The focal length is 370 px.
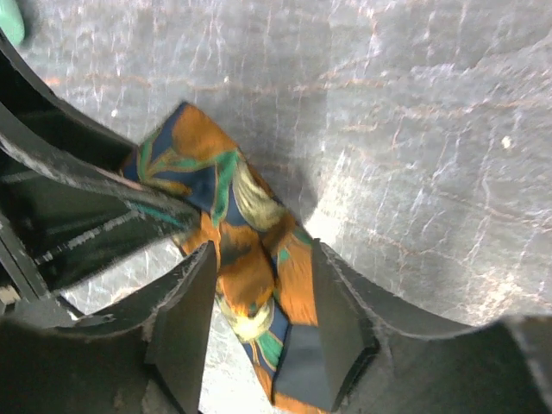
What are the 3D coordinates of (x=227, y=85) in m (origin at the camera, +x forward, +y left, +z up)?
(0.249, 0.033, 0.081)

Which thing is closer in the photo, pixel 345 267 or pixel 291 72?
pixel 345 267

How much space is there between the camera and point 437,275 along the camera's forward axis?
191mm

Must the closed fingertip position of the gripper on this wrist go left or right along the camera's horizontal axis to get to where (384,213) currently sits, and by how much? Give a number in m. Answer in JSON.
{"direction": "right", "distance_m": 0.064}

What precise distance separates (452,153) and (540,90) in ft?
0.152

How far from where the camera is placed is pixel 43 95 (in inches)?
6.69

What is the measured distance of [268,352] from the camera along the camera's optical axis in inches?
8.47

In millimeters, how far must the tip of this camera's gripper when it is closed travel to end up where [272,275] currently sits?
67

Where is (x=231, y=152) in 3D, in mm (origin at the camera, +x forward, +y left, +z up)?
(182, 22, 27)

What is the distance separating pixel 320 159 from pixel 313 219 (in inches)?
1.40

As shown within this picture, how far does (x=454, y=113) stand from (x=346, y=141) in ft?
0.185

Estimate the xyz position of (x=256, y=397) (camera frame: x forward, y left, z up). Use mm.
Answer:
(231, 12, -119)

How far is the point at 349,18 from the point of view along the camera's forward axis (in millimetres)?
216

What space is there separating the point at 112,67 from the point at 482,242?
289mm

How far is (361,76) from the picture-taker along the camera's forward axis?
0.694ft

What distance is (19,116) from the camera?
16.8 centimetres

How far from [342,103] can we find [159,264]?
16.7 centimetres

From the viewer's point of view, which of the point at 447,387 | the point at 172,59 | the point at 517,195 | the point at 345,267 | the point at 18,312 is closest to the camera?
the point at 447,387

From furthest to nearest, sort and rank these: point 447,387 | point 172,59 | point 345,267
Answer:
point 172,59 → point 345,267 → point 447,387

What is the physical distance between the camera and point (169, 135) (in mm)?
182

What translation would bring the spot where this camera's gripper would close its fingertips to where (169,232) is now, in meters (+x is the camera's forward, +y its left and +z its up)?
(0.044, 0.050, 0.004)

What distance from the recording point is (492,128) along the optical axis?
0.183 meters

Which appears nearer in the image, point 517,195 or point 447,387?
point 447,387

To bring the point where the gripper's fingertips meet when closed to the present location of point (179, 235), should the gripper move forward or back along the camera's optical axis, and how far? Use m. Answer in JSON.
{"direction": "forward", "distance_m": 0.050}

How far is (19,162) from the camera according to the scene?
0.446 ft

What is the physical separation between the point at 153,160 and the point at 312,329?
4.96 inches

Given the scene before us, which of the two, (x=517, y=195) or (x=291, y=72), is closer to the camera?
(x=517, y=195)
